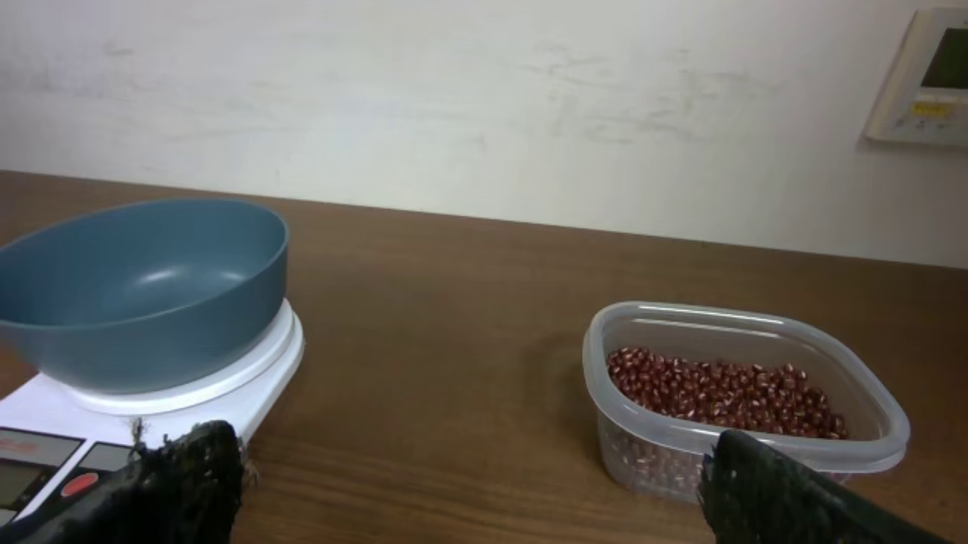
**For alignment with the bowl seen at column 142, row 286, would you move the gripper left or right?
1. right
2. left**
2. left

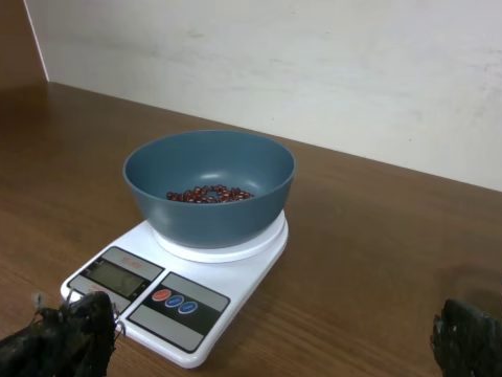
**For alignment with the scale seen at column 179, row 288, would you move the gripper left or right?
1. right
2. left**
2. left

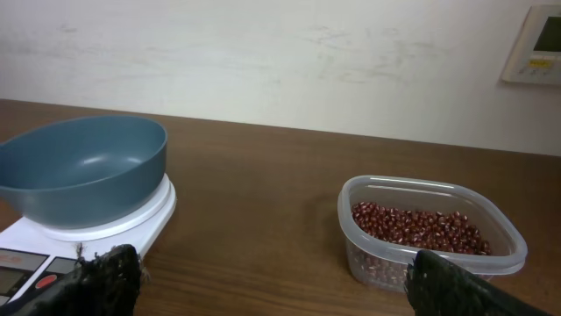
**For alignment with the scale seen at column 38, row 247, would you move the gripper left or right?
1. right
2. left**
2. left

